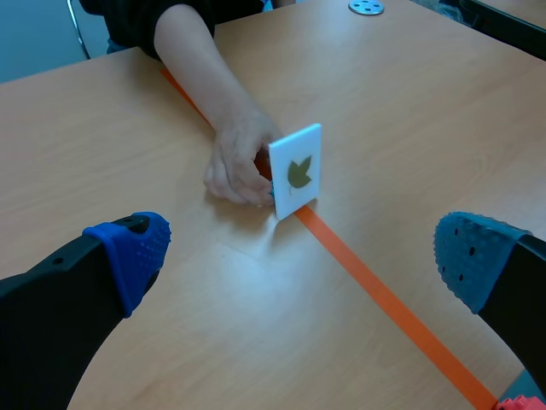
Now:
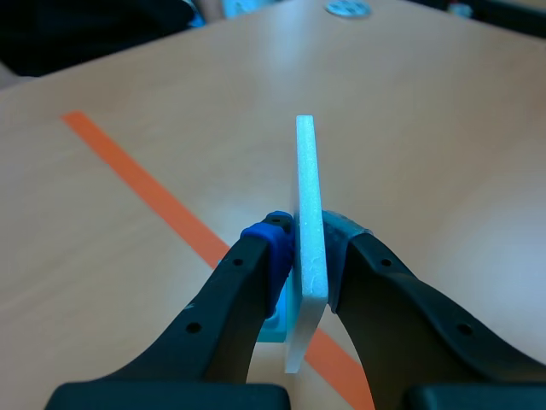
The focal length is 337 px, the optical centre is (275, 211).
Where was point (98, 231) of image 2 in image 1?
[180, 129]
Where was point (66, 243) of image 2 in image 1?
[163, 132]
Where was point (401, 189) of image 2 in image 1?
[356, 127]
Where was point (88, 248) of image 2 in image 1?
[175, 136]
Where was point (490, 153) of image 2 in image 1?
[423, 114]
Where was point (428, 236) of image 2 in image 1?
[362, 152]
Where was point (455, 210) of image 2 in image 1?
[384, 142]
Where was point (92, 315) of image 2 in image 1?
[178, 164]
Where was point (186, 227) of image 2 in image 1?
hidden
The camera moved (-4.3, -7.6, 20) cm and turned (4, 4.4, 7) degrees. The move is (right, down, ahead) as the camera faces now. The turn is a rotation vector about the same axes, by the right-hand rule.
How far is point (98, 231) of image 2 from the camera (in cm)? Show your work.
In image 1: (180, 129)
Lens distortion: small
Corrected for the turn = (180, 129) rotated by (-4, -4.4, -7) degrees = (145, 166)
Shift in y = 166 - 231 = -65 px
Pixels from centre = 166 - 211 = -45 px
Depth = (focal length * move down - pixels from centre * move ahead) / shift = (337 * (-7.6) - (-45) * 20) / (-65) = (-2561.2 - (-900)) / (-65) = -1661.2 / (-65) = 25.6 cm
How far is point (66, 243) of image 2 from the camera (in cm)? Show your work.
In image 1: (163, 132)
Lens distortion: small
Corrected for the turn = (163, 132) rotated by (-4, -4.4, -7) degrees = (127, 170)
Shift in y = 170 - 243 = -73 px
Pixels from centre = 170 - 211 = -41 px
Depth = (focal length * move down - pixels from centre * move ahead) / shift = (337 * (-7.6) - (-41) * 20) / (-73) = (-2561.2 - (-820)) / (-73) = -1741.2 / (-73) = 23.9 cm
